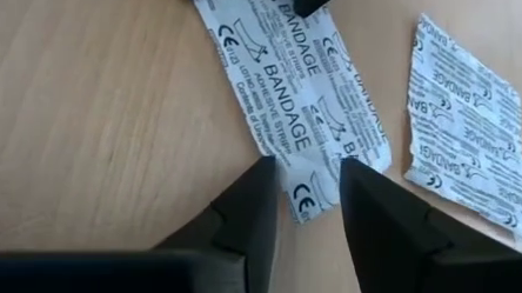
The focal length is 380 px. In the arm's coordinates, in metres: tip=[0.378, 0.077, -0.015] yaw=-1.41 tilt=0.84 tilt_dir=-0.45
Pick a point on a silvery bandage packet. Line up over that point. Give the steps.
Silvery bandage packet: pixel (290, 87)
Spot straight below the gripper: (296, 177)
Offset right in the image: about -0.002 m
Offset up in the image: about 0.029 m
Image right, in the arm's axes = (cos(yaw), sin(yaw)) = (cos(-1.41), sin(-1.41)) = (0.160, -0.987)
Image up, in the arm's axes = (-sin(yaw), cos(yaw)) = (0.987, 0.160)
Move = offset right * image right + offset up * image up = -0.002 * (0.160, -0.987) + 0.029 * (0.987, 0.160) = (0.028, 0.007) m
New position = tip + move = (0.378, 0.077) + (0.028, 0.007) = (0.406, 0.084) m
Distance to move = sqrt(0.028^2 + 0.007^2) = 0.029 m
Lined up before moving (within 0.02 m)? 0.029 >= 0.02, so no
